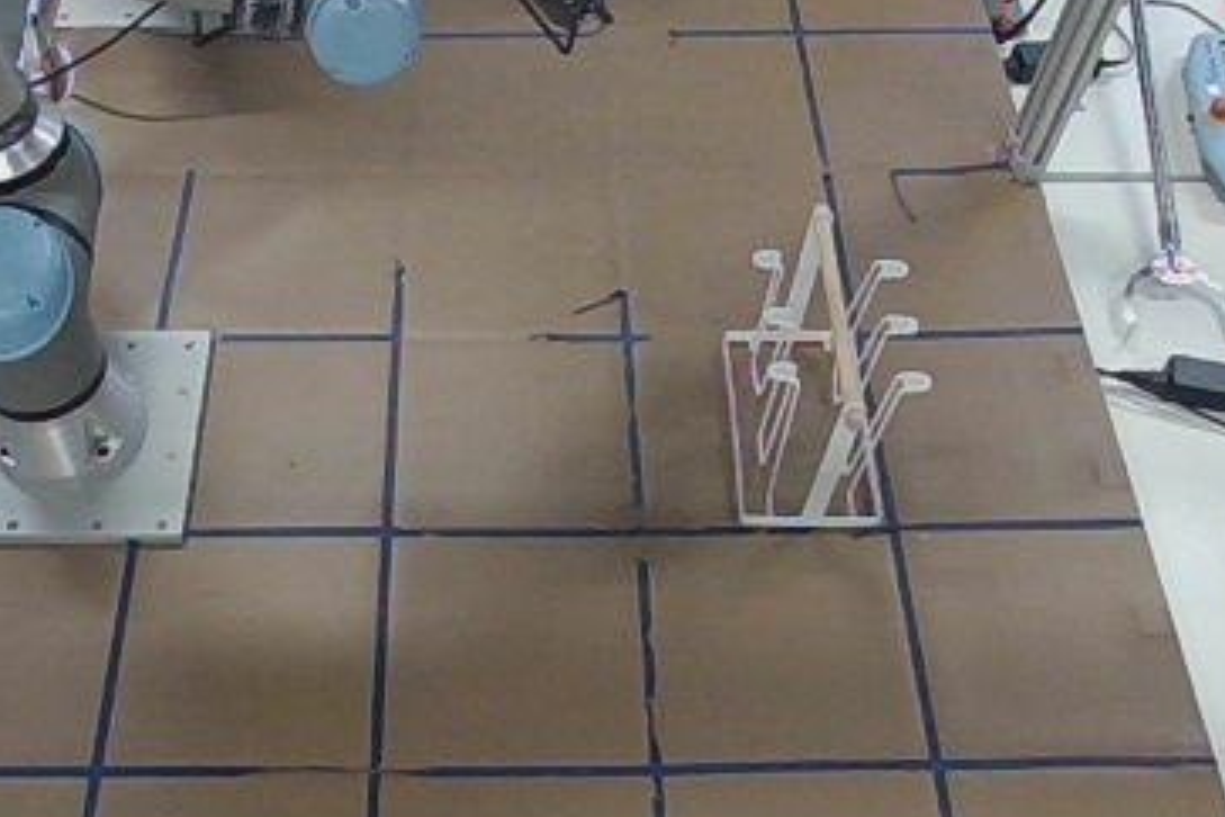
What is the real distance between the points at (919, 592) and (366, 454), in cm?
54.1
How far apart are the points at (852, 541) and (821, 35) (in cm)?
73.3
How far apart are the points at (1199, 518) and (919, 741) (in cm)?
45.2
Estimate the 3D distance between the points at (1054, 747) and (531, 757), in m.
0.45
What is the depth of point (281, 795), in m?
1.05
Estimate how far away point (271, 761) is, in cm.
106.6
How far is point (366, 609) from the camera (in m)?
1.14
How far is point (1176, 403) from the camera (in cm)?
134.3
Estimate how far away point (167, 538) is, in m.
1.17
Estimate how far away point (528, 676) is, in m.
1.11
